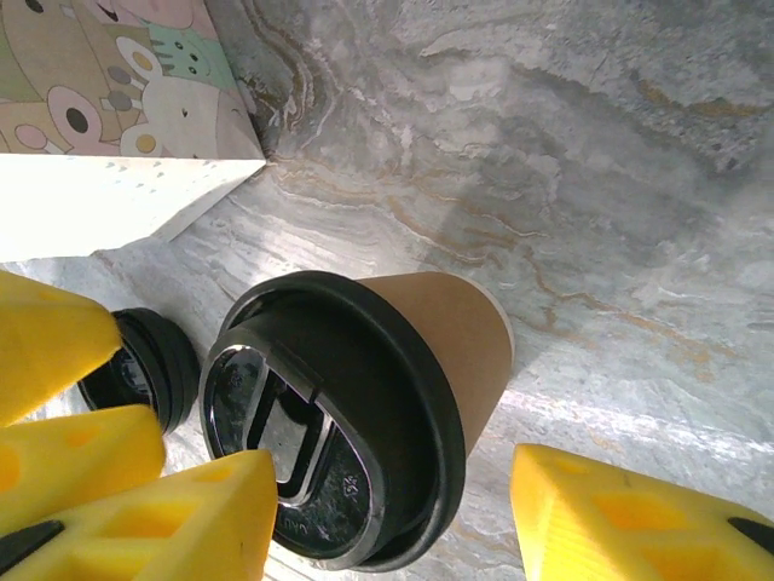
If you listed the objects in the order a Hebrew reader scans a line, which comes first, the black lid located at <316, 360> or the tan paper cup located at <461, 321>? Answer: The tan paper cup.
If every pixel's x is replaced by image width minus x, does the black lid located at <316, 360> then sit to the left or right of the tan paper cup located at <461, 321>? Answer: Right.
